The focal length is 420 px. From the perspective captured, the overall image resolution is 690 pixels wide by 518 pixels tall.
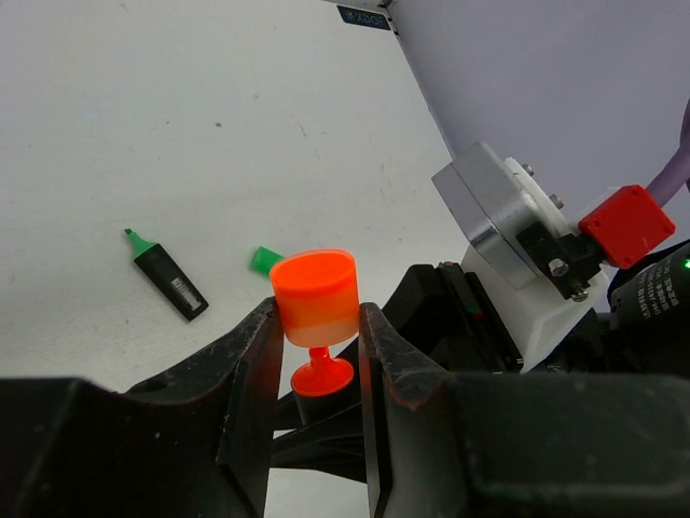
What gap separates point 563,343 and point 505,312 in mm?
52

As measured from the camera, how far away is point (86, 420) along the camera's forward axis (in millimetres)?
37

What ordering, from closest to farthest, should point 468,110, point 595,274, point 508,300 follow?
point 595,274
point 508,300
point 468,110

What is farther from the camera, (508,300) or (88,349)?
(88,349)

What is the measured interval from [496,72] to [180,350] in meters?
0.621

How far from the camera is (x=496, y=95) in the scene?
0.677 meters

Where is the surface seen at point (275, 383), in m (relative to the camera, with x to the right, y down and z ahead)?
(-0.017, 0.034, 0.118)

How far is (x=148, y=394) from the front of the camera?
0.221 ft

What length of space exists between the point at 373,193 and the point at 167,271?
29.7 cm

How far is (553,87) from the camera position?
613mm

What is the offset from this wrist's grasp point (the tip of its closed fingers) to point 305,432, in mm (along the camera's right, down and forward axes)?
(-9, 61, 46)

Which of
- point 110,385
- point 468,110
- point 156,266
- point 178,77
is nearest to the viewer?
point 110,385

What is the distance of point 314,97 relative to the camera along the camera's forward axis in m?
0.572

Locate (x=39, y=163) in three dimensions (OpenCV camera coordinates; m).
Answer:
(-0.258, -0.086, 0.363)

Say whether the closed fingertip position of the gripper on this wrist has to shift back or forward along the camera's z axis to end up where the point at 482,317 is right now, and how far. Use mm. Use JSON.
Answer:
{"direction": "forward", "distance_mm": 22}

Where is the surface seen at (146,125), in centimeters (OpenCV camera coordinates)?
(-19.4, -14.0, 42.8)

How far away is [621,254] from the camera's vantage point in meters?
0.119

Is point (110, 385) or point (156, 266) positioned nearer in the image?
point (110, 385)

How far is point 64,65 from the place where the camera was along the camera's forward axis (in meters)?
0.402

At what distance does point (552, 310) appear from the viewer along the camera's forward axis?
0.145 meters

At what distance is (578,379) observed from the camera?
3.5 cm

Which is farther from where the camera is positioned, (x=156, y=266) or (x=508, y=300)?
(x=156, y=266)

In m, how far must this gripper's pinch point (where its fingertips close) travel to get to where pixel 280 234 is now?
0.331

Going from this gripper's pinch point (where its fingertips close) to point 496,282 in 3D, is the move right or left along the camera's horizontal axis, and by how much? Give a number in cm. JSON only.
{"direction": "right", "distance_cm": 7.0}

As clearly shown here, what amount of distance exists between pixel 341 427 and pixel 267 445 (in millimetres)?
86

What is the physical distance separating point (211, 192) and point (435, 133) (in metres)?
0.413

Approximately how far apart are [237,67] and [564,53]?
1.488 feet
